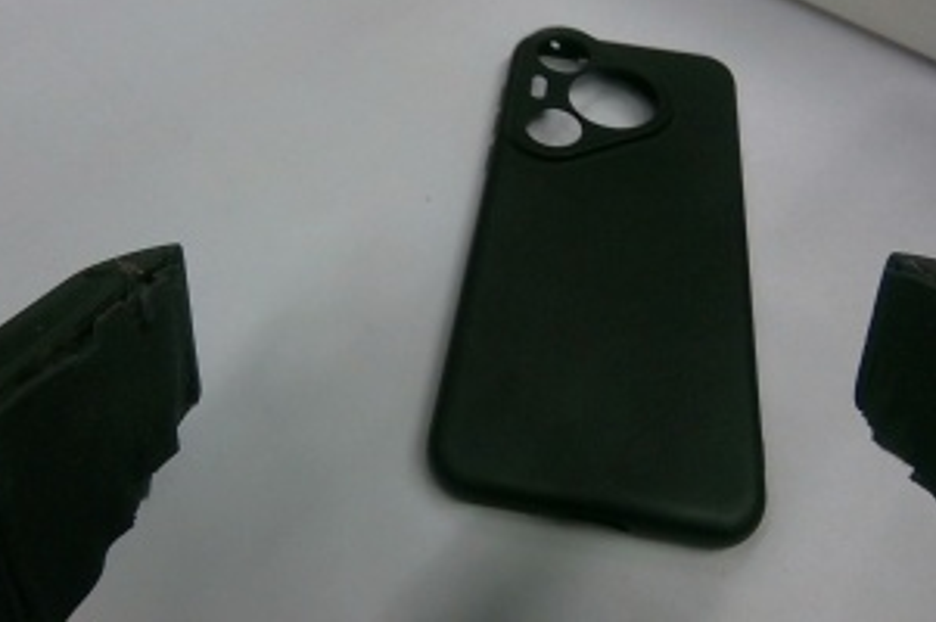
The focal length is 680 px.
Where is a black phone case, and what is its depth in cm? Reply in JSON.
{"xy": [598, 418], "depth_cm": 15.9}
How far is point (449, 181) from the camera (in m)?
0.21
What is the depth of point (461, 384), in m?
0.16
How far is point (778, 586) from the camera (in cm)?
14.8
